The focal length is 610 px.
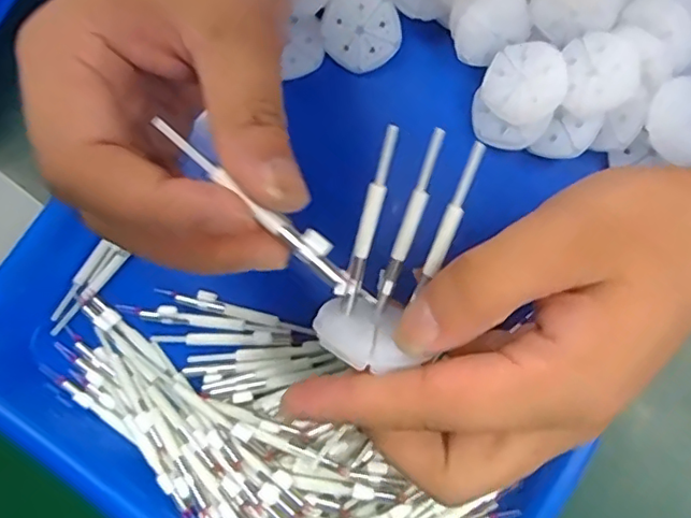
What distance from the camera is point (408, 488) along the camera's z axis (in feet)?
0.81

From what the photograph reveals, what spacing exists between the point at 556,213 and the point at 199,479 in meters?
0.18

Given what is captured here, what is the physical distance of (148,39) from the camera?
7.13 inches

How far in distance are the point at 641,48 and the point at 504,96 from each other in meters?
0.06

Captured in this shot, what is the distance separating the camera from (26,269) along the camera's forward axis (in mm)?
286

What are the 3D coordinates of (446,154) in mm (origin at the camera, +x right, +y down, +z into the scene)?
(49, -51, 288)

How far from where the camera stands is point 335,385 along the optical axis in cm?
19.3

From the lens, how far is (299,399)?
0.20 metres

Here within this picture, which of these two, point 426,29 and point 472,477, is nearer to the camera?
point 472,477

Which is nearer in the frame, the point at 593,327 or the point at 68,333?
the point at 593,327

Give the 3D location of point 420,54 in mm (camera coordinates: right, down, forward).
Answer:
(37, -101, 288)

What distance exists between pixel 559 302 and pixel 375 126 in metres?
0.15

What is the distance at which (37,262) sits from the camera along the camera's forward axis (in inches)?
11.33

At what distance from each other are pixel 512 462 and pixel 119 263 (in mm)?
200

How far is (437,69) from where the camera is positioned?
0.29 meters

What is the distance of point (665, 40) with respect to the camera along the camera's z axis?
242mm

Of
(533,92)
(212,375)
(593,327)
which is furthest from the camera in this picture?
(212,375)

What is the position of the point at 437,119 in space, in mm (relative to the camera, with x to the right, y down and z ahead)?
(45, -68, 288)

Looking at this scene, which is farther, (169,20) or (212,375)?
(212,375)

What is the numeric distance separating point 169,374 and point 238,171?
0.472 feet

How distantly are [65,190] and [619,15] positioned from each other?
23.3 cm

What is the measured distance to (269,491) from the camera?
25.7 centimetres

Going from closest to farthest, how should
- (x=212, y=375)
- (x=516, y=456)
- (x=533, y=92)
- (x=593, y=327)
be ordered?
(x=593, y=327)
(x=516, y=456)
(x=533, y=92)
(x=212, y=375)
